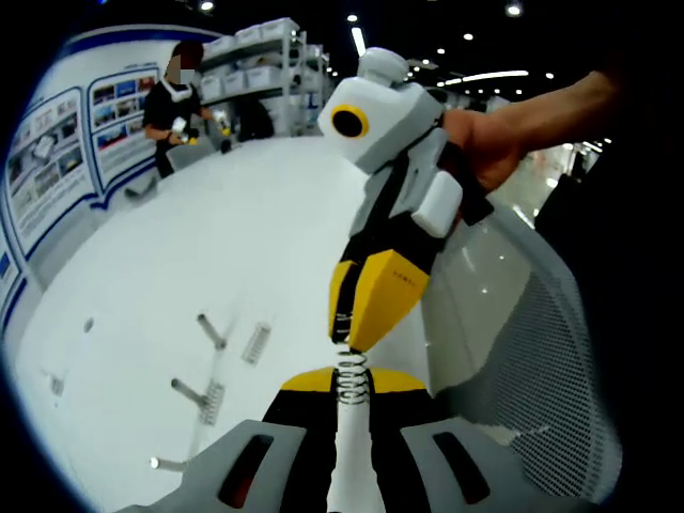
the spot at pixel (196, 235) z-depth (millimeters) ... 429
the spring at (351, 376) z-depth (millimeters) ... 106
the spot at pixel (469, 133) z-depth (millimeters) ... 129
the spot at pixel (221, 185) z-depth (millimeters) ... 675
